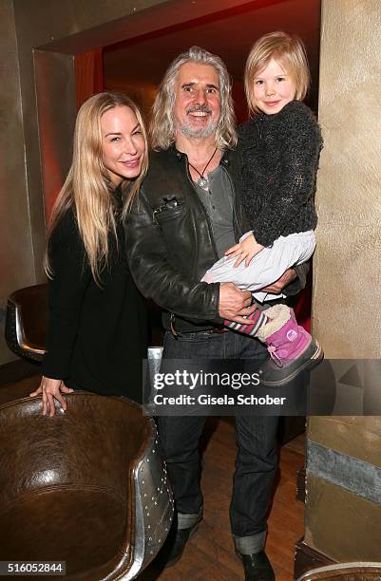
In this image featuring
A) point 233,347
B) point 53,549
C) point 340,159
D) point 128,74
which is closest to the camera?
point 53,549

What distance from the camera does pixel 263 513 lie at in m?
2.02

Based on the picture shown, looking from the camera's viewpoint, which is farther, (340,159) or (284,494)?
(284,494)

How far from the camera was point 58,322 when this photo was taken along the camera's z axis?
1.74 metres

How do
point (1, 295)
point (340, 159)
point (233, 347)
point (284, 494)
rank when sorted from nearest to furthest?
point (340, 159), point (233, 347), point (284, 494), point (1, 295)

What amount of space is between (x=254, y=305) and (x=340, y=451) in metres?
0.66

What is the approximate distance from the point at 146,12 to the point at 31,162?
1570 mm

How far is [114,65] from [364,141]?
6240 mm

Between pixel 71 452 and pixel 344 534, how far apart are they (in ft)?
3.54

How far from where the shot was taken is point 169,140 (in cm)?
188

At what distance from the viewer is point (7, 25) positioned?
358 centimetres

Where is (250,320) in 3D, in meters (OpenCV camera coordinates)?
(0.21, 0.10, 1.68)

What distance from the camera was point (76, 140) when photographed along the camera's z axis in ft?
5.89

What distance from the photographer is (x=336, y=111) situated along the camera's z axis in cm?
158

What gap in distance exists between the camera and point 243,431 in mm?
1958

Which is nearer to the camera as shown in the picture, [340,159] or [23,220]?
[340,159]

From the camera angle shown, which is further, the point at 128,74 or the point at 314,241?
the point at 128,74

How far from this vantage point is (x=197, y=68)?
1.82 m

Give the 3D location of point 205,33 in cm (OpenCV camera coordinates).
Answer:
(16, -274, 523)

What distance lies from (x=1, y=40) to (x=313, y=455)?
349 centimetres

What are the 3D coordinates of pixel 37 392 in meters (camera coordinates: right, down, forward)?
(-0.51, 0.34, 1.65)

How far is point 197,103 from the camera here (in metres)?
1.79

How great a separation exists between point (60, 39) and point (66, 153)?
807 millimetres
